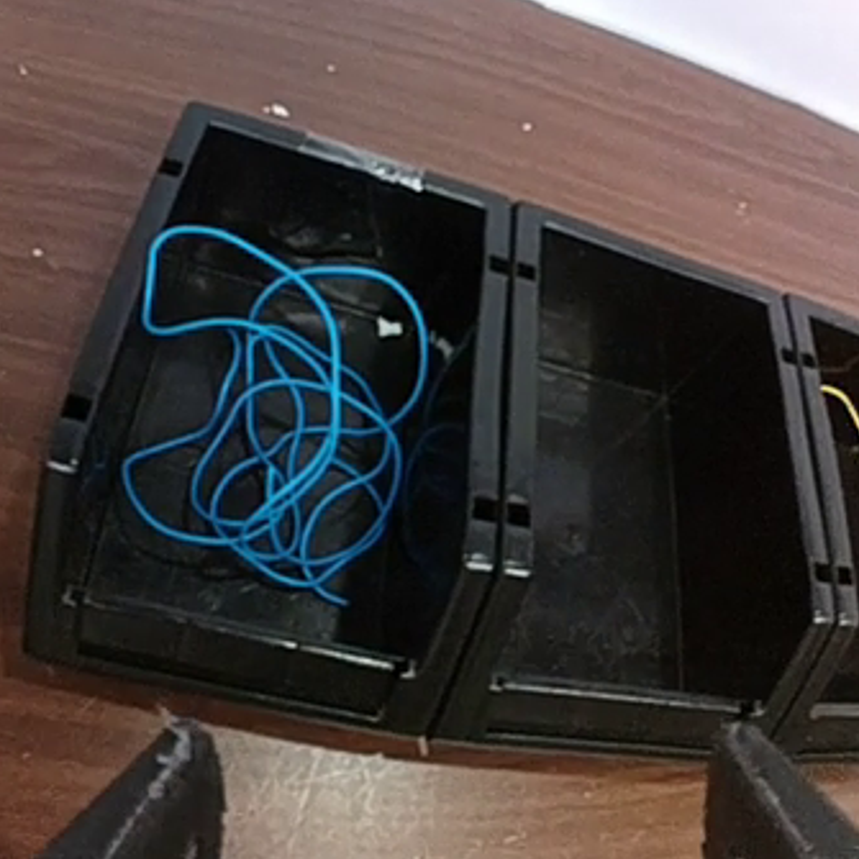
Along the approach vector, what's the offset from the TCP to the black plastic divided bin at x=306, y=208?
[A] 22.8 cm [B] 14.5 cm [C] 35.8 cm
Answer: [A]
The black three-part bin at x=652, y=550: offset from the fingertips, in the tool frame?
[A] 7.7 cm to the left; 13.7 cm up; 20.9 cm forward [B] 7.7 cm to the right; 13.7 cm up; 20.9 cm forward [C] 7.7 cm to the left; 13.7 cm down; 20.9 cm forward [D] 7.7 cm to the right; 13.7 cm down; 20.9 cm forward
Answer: [D]
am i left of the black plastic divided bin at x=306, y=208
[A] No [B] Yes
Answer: [A]
